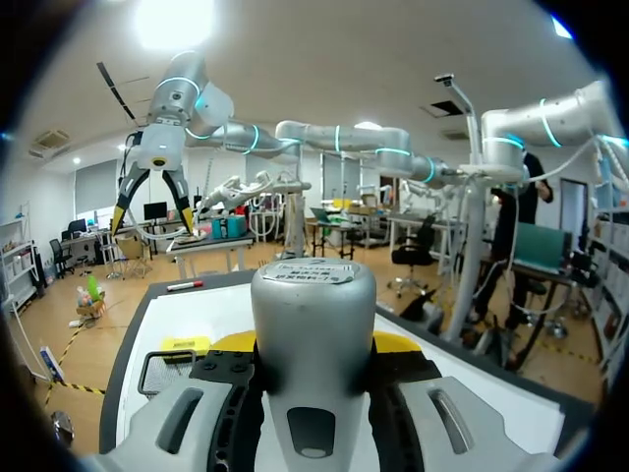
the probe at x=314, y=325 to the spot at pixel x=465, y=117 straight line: 405.7 centimetres
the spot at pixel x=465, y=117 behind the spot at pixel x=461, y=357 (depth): 211.9 centimetres
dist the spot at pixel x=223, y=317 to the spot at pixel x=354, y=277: 50.0 centimetres
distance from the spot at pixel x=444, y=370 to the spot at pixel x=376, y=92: 320.8 centimetres
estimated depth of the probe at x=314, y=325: 6.6 centimetres
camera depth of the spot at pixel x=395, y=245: 401.8 centimetres
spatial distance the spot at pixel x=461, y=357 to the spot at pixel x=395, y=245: 393.6 centimetres
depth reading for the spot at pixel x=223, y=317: 46.6 centimetres
